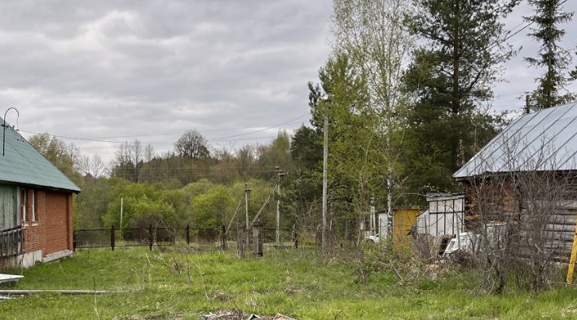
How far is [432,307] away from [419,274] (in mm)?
3070

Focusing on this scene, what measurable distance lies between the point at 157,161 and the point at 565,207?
2014 inches

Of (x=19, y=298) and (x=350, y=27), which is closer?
(x=19, y=298)

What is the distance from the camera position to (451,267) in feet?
52.8

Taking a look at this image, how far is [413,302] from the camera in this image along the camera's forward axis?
12243mm

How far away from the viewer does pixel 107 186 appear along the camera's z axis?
164ft

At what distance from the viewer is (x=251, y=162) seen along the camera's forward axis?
61.7 meters

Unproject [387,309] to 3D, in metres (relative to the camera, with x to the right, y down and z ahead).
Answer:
(1.60, 2.42, 11.62)

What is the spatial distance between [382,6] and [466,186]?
904 cm

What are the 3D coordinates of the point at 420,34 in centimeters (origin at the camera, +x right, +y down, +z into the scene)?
(551, -527, 2954)

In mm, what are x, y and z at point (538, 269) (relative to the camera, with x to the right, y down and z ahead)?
(4416, 1938, 12774)

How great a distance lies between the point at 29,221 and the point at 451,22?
726 inches

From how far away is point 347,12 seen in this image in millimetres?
27375

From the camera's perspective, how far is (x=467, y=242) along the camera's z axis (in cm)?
1726

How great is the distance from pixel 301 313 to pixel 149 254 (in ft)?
43.9

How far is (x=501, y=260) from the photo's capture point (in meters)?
12.6

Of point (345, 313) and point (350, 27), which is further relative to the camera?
point (350, 27)

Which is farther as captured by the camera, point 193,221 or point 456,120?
point 193,221

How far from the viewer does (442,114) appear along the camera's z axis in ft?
96.8

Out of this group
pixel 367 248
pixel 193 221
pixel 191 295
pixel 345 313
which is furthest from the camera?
pixel 193 221

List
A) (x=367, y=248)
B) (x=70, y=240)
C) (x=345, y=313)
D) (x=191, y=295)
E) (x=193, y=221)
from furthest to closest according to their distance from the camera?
(x=193, y=221) → (x=70, y=240) → (x=367, y=248) → (x=191, y=295) → (x=345, y=313)

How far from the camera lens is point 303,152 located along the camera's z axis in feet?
128

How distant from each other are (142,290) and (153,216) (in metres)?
29.9
